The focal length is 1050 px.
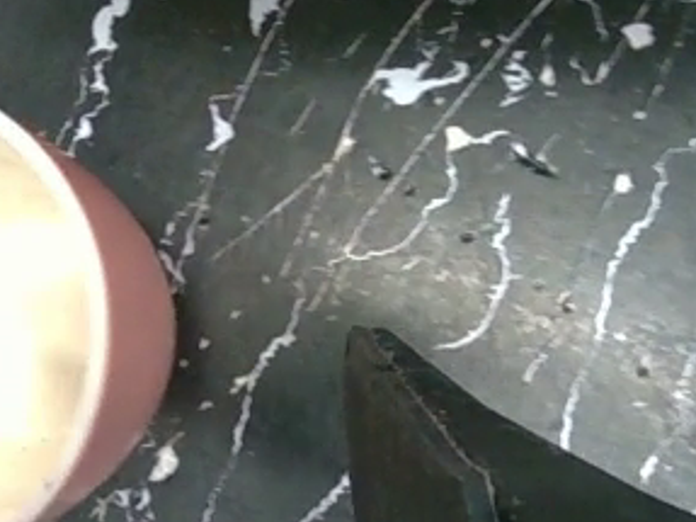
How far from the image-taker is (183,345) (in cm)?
25.7

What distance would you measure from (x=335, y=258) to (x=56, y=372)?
0.072 m

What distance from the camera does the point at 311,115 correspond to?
261mm

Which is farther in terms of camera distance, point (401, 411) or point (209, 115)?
point (209, 115)

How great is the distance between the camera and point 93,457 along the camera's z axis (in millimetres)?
168

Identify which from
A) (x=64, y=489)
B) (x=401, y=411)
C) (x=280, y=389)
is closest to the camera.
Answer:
(x=401, y=411)

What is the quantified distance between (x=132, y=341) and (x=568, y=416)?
11.7 centimetres

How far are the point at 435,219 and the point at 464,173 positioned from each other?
13 mm

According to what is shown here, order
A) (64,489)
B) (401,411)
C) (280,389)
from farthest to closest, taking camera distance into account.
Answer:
(280,389) → (64,489) → (401,411)

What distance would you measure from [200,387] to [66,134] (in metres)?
0.072

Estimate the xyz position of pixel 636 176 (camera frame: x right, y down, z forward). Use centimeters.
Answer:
(6.6, -2.0, 25.8)

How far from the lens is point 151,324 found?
0.676ft

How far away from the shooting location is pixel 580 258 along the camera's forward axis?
25.7 cm

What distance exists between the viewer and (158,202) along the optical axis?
26.0 cm

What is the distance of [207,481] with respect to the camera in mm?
255

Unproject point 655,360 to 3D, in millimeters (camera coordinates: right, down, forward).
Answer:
(69, 23, 255)

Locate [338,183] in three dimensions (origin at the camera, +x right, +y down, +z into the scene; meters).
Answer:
(-0.003, -0.019, 0.259)

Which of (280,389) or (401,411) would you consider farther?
(280,389)

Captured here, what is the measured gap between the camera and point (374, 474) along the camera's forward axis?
0.129m

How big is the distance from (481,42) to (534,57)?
0.043 feet

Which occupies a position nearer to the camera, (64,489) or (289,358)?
(64,489)

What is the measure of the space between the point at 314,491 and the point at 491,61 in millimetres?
112

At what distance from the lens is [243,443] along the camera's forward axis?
0.837ft
